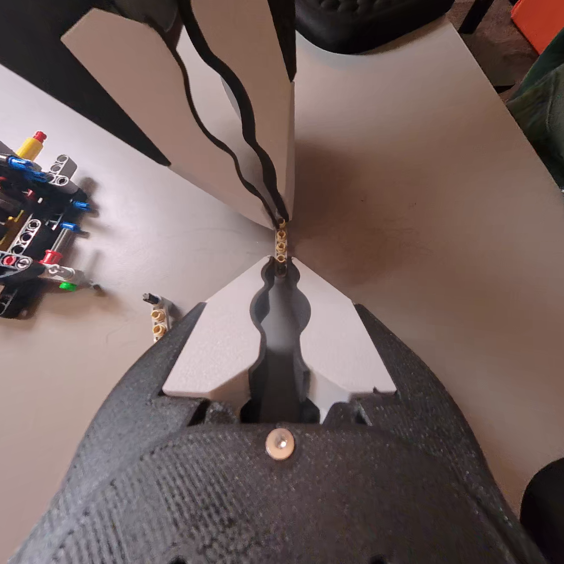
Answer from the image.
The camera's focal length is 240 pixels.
**Does point (429, 313) appear closer to the camera than point (357, 59) in this picture?**
yes

**How far back from point (93, 211) is point (337, 100) along the optical axis?**
4.2 cm

**Okay, point (274, 259) versus point (424, 151): which one's closer to the camera?**
point (274, 259)

**Is point (39, 122) less than 30 cm out from the lens?**
yes

**From point (429, 313), how far is point (424, 151)?**
13.3 cm

**Taking depth into account, what's the distance between point (39, 122) and point (337, 100)?**
23.1 cm

